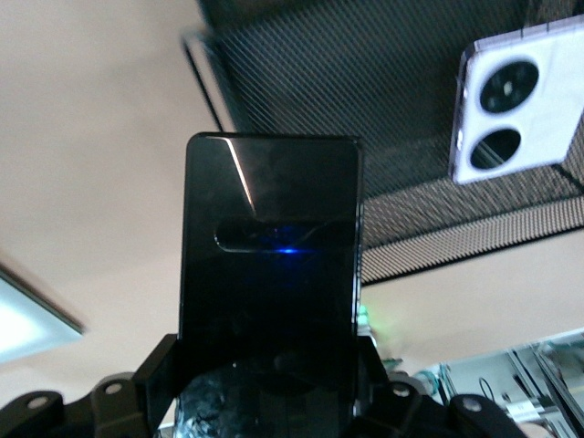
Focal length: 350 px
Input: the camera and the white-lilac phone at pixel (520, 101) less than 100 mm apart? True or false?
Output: False.
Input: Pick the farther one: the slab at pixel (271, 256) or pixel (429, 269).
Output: Pixel (429, 269).
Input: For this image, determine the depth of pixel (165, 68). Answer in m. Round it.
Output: Around 0.30 m.
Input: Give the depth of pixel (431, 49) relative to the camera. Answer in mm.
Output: Around 312 mm.
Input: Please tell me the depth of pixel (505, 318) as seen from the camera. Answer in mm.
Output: Around 651 mm.
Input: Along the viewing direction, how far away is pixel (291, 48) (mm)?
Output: Around 205 mm.
